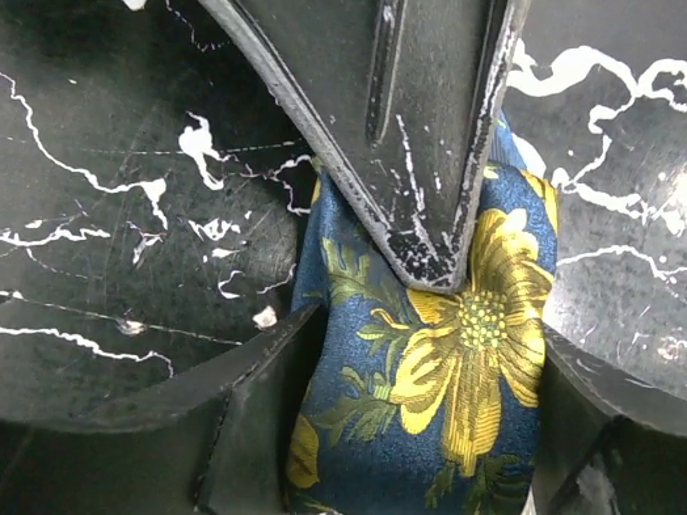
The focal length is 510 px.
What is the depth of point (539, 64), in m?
0.185
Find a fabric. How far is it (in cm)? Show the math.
Position in the image: (418, 423)
Edge pixels: (326, 333), (543, 350)
Size in the image = sqrt((543 - 326)^2 + (350 - 333)^2) = 218 px
True size ≈ 5.0 cm
Distance = focal length * true size / size in the image = 510 * 5.0 / 218 = 11.7 cm
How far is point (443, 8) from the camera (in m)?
0.095
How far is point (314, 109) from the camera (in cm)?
10.2
